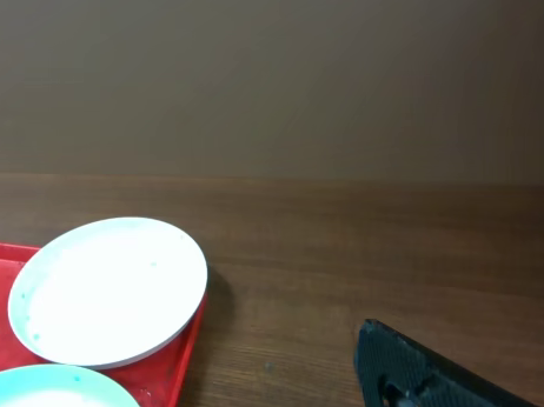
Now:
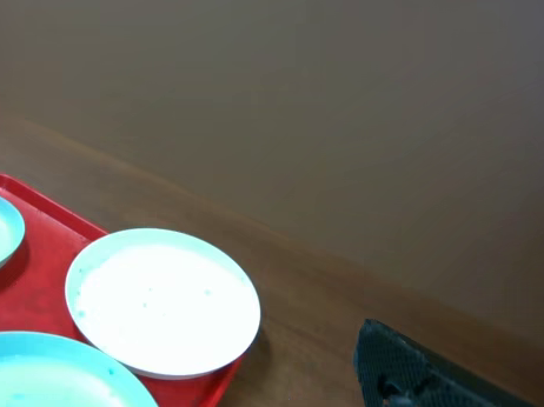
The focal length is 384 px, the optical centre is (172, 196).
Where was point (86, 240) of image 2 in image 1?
[23, 264]
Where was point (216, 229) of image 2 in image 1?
[152, 201]
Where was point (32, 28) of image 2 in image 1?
out of view
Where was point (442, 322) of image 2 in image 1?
[380, 198]
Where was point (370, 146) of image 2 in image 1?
[258, 65]
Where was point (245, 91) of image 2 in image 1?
[126, 59]
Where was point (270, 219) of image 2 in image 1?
[201, 170]
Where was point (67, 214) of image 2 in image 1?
out of view
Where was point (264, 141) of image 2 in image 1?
[164, 100]
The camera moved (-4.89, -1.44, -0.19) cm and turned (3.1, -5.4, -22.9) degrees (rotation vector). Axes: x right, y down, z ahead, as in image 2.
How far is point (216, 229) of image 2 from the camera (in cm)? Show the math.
In image 1: (152, 201)
Lens distortion: small
Corrected for the turn = (152, 201) rotated by (-3.1, 5.4, 22.9) degrees = (183, 220)
Disparity in x = 183 − 216 = -33 px
Pixels from centre = 183 − 172 = 11 px
Depth = (focal length × move right − pixels from centre × move ahead) / disparity = (384 × (-4.89) − 11 × (-0.19)) / (-33) = (-1877.76 − (-2.09)) / (-33) = -1875.67 / (-33) = 56.8 cm
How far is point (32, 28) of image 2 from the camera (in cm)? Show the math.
In image 1: out of view, so can't triangulate
Depth ≈ 73.5 cm
